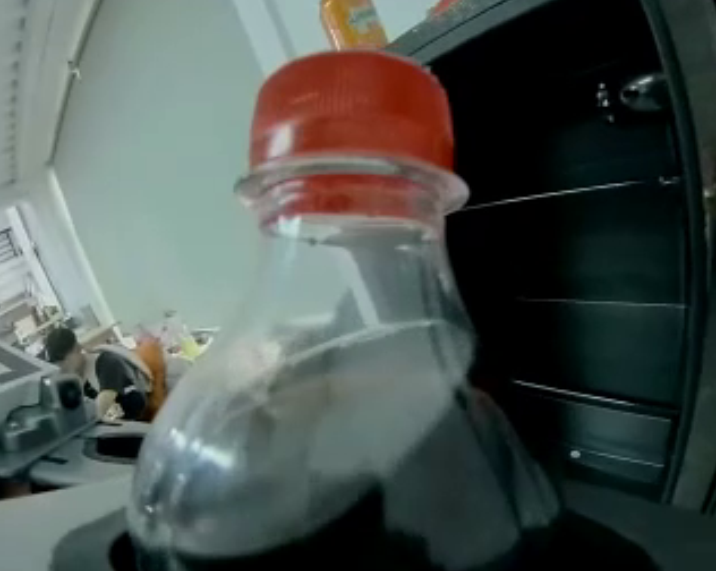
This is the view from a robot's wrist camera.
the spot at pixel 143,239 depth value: 203.9cm
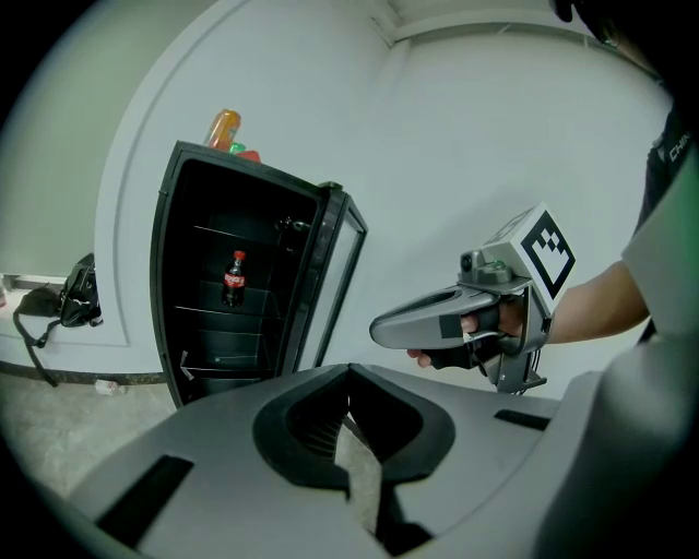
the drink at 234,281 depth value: 40.3cm
